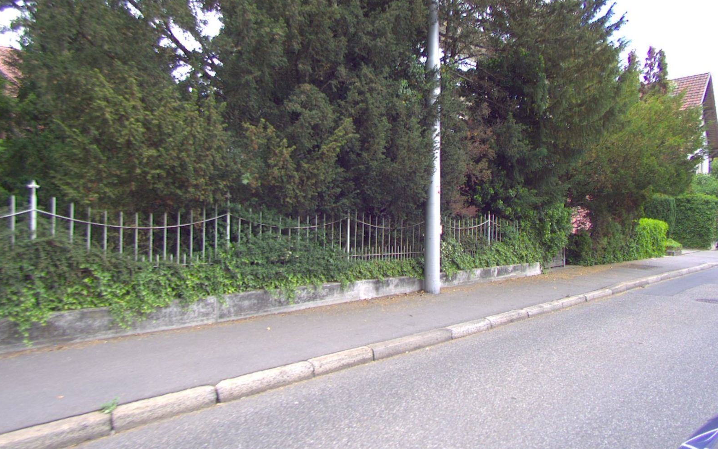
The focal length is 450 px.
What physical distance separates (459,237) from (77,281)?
734 cm

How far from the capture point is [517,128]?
10752 millimetres

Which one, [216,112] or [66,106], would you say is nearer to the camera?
[66,106]

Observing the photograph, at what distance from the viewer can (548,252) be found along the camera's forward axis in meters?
12.5

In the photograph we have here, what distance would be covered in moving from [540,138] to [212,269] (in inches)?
345

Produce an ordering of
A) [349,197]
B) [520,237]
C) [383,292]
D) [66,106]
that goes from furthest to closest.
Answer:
[520,237] > [383,292] > [349,197] > [66,106]

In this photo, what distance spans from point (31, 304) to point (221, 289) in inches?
83.5

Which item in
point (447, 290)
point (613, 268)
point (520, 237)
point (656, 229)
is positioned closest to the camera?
point (447, 290)

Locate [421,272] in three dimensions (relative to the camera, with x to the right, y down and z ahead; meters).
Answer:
(1.19, 0.89, 8.67)

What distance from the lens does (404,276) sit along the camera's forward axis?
8359mm

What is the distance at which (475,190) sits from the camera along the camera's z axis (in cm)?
1231

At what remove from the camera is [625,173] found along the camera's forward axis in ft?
42.1

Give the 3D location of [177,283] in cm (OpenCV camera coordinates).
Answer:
(-228, 72, 554)

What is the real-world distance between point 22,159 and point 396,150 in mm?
5892

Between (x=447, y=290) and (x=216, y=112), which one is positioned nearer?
(x=216, y=112)

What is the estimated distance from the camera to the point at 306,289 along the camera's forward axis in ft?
22.4

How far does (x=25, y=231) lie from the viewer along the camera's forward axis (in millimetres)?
4610

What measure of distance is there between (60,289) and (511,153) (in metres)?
9.16

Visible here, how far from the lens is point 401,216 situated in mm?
8539

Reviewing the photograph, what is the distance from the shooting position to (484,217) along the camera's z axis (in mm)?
10739

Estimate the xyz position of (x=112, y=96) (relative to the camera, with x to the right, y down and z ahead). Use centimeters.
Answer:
(-279, -140, 495)

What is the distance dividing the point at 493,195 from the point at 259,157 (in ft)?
23.0

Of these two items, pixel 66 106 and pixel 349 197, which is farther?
pixel 349 197
